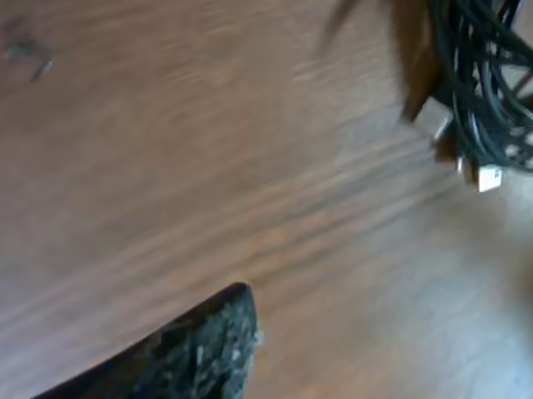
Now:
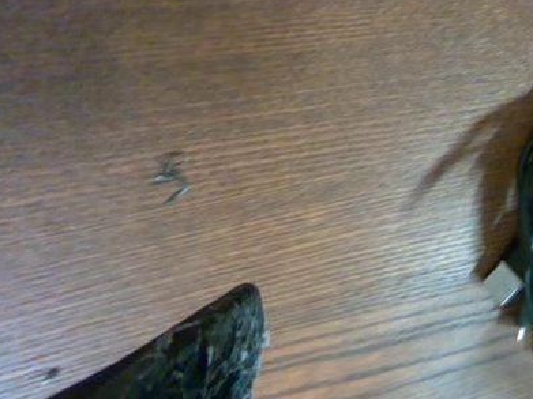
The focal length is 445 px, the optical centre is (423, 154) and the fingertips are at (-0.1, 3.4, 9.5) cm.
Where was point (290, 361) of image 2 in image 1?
[233, 235]
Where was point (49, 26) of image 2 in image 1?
out of view
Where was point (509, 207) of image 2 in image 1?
[426, 43]
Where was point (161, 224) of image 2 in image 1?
[35, 107]
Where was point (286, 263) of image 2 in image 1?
[201, 133]
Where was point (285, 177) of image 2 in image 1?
[171, 35]
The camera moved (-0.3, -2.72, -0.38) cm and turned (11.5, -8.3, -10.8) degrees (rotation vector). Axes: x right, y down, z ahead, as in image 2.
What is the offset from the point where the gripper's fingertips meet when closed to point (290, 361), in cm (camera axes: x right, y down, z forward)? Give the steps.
In image 1: (233, 235)
Lens distortion: small
With the camera's turn undone = (233, 235) rotated by (-11.5, 8.3, 10.8) degrees = (278, 293)
Disparity in y = 293 - 361 = -68 px
Pixels from centre = 293 - 154 = 139 px
Depth = (focal length * move down - pixels from centre * move ahead) / disparity = (445 * (-2.72) - 139 * (-0.38)) / (-68) = (-1210.4 - (-52.82)) / (-68) = -1157.58 / (-68) = 17.0 cm
Right of the camera = (x - centre x) * depth / focal length = (290 - 423) * 17.0 / 445 = -5.1 cm
Down from the camera = (y - centre y) * depth / focal length = (361 - 154) * 17.0 / 445 = 7.9 cm
From the fingertips = (right, down, depth) - fingertips = (-5.1, 7.9, 17.0) - (-0.1, 3.4, 9.5) = (-5.0, 4.5, 7.5) cm
Between the fingers? no
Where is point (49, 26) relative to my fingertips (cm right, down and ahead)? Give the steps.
In image 1: out of view, so can't triangulate
Estimated depth ≈ 12.3 cm
Right of the camera ≈ -10.5 cm
Down from the camera ≈ -3.6 cm
From the fingertips = (right, down, depth) - fingertips = (-10.5, -3.6, 12.3) - (-0.1, 3.4, 9.5) = (-10.4, -7.0, 2.8) cm
Between the fingers? no
